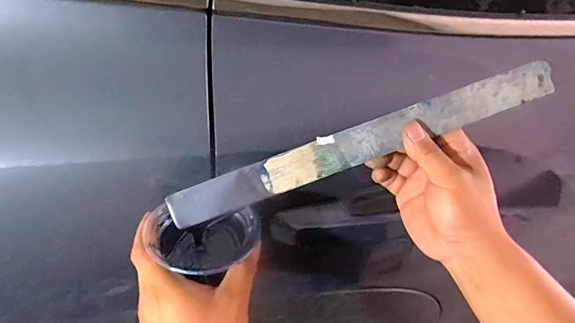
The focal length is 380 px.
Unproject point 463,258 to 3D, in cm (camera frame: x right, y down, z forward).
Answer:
(13.9, 7.6, 30.3)

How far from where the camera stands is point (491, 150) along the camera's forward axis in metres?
2.305

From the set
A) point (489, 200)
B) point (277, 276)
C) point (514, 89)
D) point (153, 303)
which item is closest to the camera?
point (153, 303)

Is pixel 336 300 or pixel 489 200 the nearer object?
pixel 489 200

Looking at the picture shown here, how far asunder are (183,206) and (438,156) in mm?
208

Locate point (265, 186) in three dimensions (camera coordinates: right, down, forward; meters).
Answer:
(-0.018, 0.021, 0.315)

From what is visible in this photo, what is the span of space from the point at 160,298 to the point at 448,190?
0.226 m

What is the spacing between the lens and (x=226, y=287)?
0.285 m

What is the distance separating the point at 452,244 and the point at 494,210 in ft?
0.136

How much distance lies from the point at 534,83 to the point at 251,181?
0.846 ft

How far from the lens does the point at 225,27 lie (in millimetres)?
349

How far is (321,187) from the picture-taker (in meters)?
0.404

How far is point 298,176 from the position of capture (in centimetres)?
31.7

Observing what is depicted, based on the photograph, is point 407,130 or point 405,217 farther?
point 405,217

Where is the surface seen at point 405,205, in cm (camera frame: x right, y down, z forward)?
(10.8, 4.0, 35.2)

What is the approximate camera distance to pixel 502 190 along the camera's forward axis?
2.259 m

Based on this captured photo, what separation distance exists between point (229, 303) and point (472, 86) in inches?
10.52

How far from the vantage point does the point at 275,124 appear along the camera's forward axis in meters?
0.389

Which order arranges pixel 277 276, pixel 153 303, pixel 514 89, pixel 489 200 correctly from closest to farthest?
pixel 153 303 < pixel 489 200 < pixel 514 89 < pixel 277 276

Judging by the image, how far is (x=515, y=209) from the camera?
226.9 cm

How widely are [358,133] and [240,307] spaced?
0.165m

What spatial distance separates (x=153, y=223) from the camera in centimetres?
31.2

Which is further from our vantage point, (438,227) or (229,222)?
(229,222)
